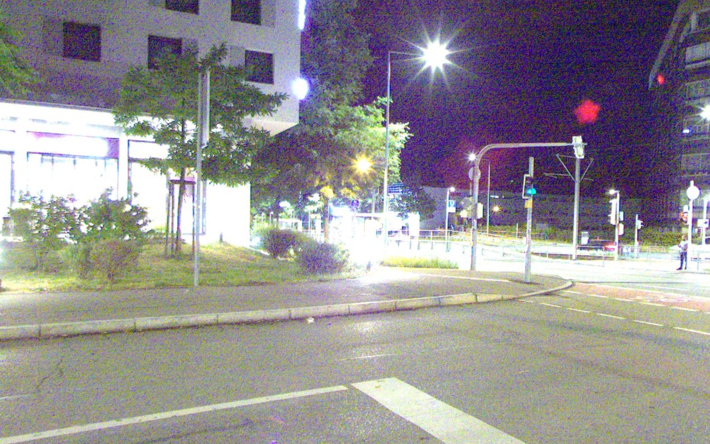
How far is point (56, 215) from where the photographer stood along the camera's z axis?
36.0 ft

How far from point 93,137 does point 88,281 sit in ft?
38.9

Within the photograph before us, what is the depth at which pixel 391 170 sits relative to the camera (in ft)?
116

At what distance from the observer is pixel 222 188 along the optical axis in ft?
69.2

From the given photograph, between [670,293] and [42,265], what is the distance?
13780mm

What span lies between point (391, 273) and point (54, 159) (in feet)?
45.0

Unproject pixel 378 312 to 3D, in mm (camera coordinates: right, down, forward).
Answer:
(383, 1423, 8609)

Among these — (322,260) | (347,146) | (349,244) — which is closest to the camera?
(322,260)

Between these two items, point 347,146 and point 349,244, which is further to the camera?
point 347,146

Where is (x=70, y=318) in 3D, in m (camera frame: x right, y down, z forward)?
(-3.53, 1.16, 6.57)

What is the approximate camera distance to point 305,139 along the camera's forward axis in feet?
105

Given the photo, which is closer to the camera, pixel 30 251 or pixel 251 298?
pixel 251 298

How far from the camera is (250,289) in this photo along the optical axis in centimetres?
909

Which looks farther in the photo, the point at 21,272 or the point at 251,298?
the point at 21,272

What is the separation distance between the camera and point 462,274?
553 inches

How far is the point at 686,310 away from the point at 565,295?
229 cm

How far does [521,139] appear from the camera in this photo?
23.5 m

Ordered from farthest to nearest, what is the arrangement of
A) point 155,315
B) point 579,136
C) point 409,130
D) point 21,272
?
point 409,130 → point 579,136 → point 21,272 → point 155,315

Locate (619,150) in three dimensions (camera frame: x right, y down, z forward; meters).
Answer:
(18.32, -4.75, 36.45)

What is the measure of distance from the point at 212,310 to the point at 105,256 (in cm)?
312

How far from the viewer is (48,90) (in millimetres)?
16034

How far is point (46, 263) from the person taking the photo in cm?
1084

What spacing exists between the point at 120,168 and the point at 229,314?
557 inches
